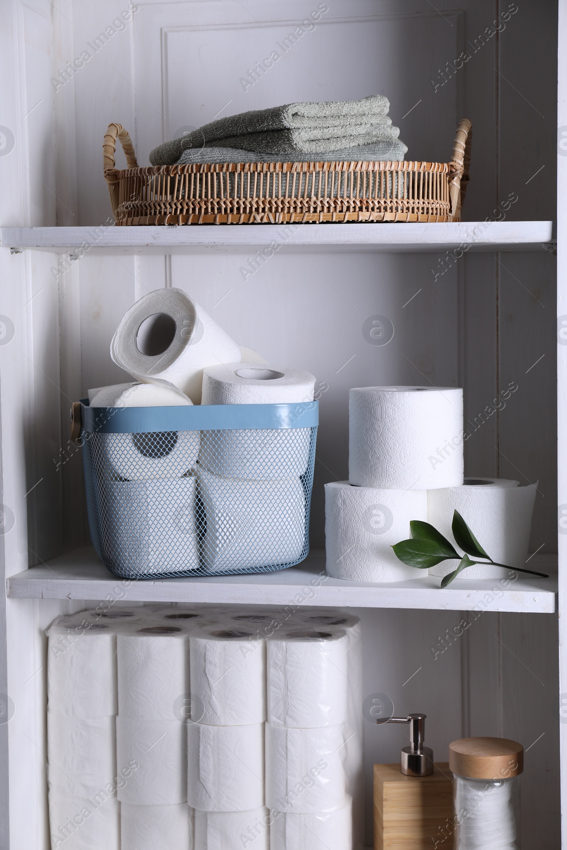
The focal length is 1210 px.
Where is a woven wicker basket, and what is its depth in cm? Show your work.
Pixel: (286, 190)
Edge pixels: (111, 190), (465, 190)
Size in pixels = 465 - 111 = 354 px
Actual size ~ 32.4 cm
Distance = focal length * actual size / size in pixels = 1210 * 32.4 / 354 = 110.7 cm
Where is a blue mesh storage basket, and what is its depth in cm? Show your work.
Pixel: (200, 486)
Edge pixels: (86, 489), (312, 483)
Size in pixels = sqrt((312 - 86)**2 + (489 - 483)**2) = 226 px
Actual size ~ 21.0 cm
Distance = focal length * actual size / size in pixels = 1210 * 21.0 / 226 = 112.4 cm
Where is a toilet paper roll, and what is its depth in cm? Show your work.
Pixel: (170, 342)
Edge pixels: (117, 328), (240, 359)
Size in pixels = sqrt((240 - 117)**2 + (359 - 328)**2) = 127 px
Actual size ~ 11.9 cm
Distance = focal length * actual size / size in pixels = 1210 * 11.9 / 127 = 113.4 cm
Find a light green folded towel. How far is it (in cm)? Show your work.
Pixel: (291, 130)
Edge pixels: (150, 154), (389, 118)
Size in pixels = sqrt((389 - 150)**2 + (154 - 118)**2) = 242 px
Actual size ~ 22.0 cm
Distance = focal length * actual size / size in pixels = 1210 * 22.0 / 242 = 110.0 cm
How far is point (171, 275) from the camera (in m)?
1.301
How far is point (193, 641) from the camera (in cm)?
116.9
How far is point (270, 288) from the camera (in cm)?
128.9
